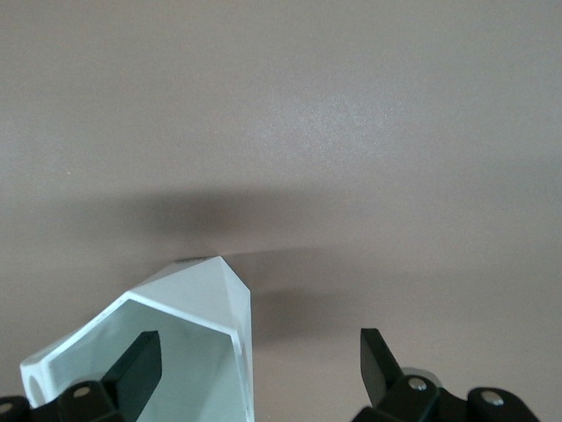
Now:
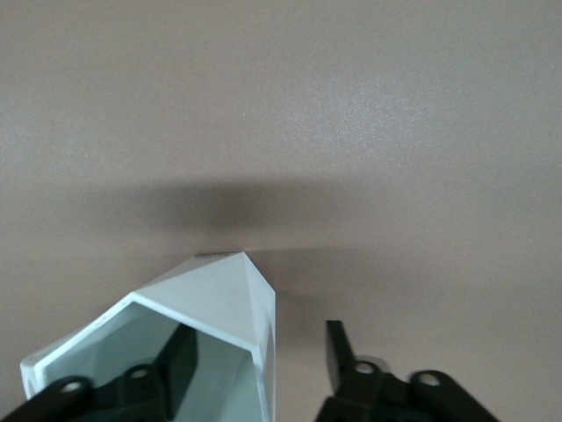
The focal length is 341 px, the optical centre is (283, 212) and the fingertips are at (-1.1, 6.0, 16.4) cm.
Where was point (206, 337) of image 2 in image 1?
[192, 330]
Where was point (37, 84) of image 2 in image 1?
[19, 108]
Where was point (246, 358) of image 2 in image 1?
[226, 351]
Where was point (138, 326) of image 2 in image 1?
[129, 324]
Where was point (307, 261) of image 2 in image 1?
[278, 262]
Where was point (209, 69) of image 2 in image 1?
[182, 92]
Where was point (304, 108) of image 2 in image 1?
[269, 126]
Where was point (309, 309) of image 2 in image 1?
[281, 304]
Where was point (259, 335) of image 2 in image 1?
[238, 329]
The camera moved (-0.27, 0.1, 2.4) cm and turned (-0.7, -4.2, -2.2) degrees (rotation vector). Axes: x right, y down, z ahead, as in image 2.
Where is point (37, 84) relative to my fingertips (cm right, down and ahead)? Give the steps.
Same point in image 1: (19, 108)
Lens distortion: small
Corrected for the turn = (19, 108) rotated by (0.7, 4.2, 2.2) degrees = (60, 100)
Parallax in x = 60 - 37 = 23 px
Pixels from centre = 60 - 283 = -223 px
Depth = (focal length · move right - pixels from centre · move ahead) / parallax = (341 · (-0.27) - (-223) · 2.4) / 23 = (-92.07 - (-535.2)) / 23 = 443.13 / 23 = 19.3 cm
Right of the camera ≈ -14.1 cm
Down from the camera ≈ -7.3 cm
From the fingertips = (right, down, depth) - fingertips = (-14.1, -7.3, 19.3) - (-1.1, 6.0, 16.4) = (-13.0, -13.3, 2.9) cm
Between the fingers? no
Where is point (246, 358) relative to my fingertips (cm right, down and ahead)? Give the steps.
Same point in image 1: (226, 351)
Lens distortion: small
Corrected for the turn = (226, 351) rotated by (0.7, 4.2, 2.2) degrees = (247, 343)
Parallax in y = 343 - 358 = -15 px
Pixels from centre = 343 - 212 = 131 px
Depth = (focal length · move down - pixels from centre · move ahead) / parallax = (341 · 0.1 - 131 · 2.4) / (-15) = (34.1 - 314.4) / (-15) = -280.3 / (-15) = 18.7 cm
Right of the camera = (x - centre x) · depth / focal length = (246 - 283) · 18.7 / 341 = -2.0 cm
Down from the camera = (y - centre y) · depth / focal length = (358 - 212) · 18.7 / 341 = 8.0 cm
From the fingertips = (right, down, depth) - fingertips = (-2.0, 8.0, 18.7) - (-1.1, 6.0, 16.4) = (-0.9, 2.0, 2.3) cm
Between the fingers? no
